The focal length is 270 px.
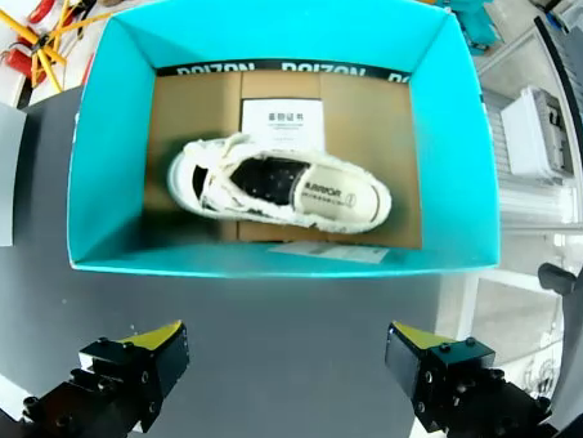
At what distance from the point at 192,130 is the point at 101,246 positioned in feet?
0.653

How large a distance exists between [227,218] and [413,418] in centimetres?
45.1

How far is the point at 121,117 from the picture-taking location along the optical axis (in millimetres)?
272

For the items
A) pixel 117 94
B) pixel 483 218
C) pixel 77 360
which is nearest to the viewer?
pixel 483 218

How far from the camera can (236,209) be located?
263 millimetres

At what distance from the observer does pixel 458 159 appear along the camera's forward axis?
0.255 m

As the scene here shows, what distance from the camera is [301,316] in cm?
34.4

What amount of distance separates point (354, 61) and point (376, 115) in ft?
0.273

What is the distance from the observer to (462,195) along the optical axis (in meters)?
0.252

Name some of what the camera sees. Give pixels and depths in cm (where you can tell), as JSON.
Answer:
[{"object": "cream shoe", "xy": [282, 186], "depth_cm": 27.2}, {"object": "teal shoebox", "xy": [277, 257]}]

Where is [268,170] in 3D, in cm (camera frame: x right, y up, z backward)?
(-2.4, 5.1, -28.5)

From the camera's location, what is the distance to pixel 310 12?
0.242m

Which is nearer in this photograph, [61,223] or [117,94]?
[117,94]

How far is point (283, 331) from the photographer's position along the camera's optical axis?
34.3 centimetres

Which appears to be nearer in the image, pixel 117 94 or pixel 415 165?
pixel 117 94

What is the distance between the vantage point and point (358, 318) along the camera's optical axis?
0.345 m

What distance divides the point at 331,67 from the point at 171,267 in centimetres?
32.3

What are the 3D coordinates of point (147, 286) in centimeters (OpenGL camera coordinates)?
(-20.6, -9.4, -34.2)
